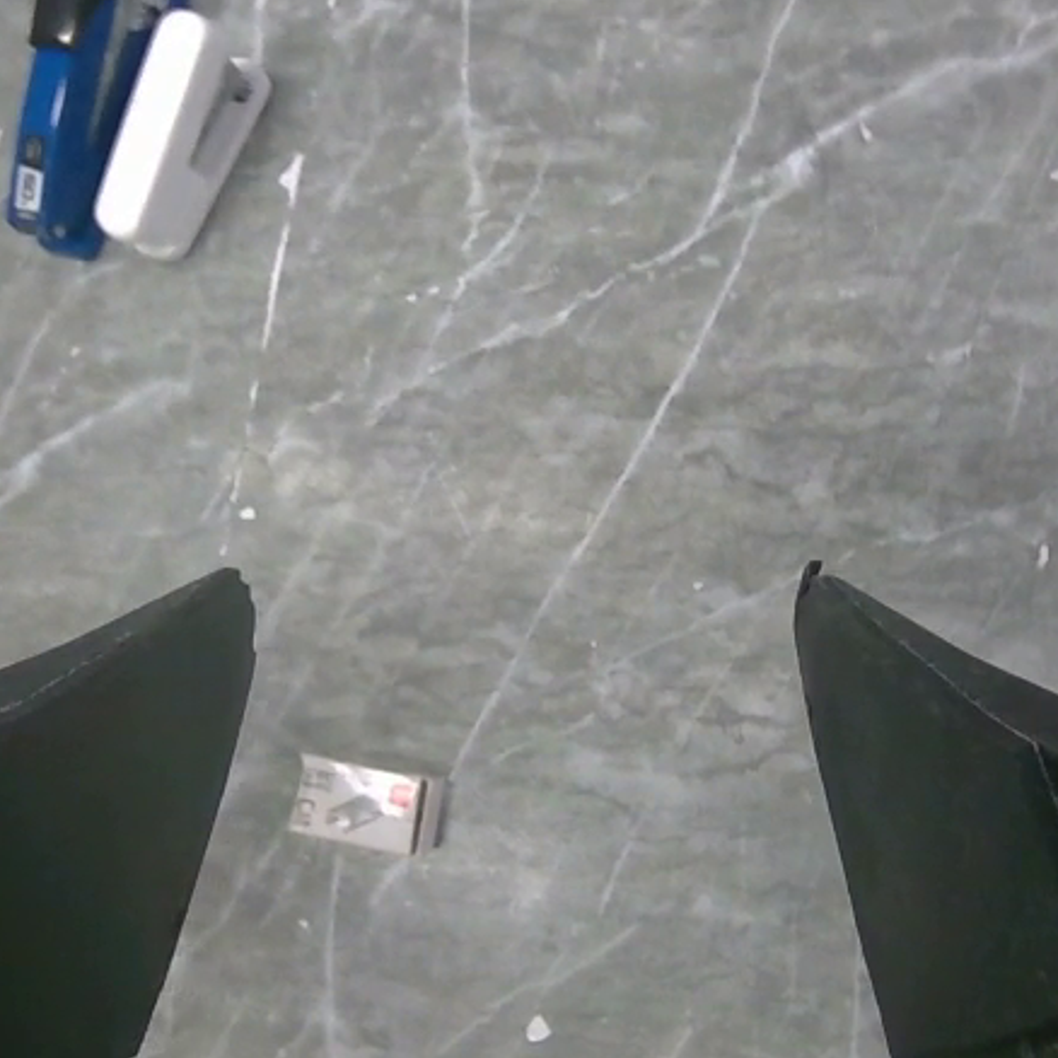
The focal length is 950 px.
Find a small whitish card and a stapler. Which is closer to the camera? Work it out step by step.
Small whitish card: at (370, 807), depth ~ 37.4 cm
Stapler: at (196, 97), depth ~ 41.8 cm
Depths: 37.4 < 41.8
Answer: small whitish card
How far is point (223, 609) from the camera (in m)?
0.14
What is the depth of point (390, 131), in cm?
44.3
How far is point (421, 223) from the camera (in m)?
0.43
